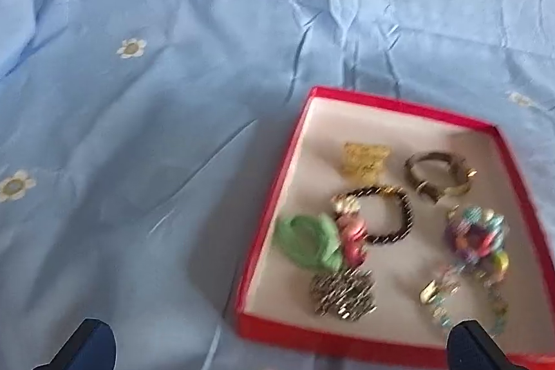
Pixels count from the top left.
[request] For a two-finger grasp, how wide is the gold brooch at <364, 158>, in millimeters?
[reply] Something like 39 millimeters.
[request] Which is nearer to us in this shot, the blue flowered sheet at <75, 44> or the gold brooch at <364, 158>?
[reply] I'd say the gold brooch.
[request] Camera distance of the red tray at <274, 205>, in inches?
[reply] Roughly 11.1 inches from the viewpoint.
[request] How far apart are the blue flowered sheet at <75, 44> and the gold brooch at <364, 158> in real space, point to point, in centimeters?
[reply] I get 52.8 centimeters.
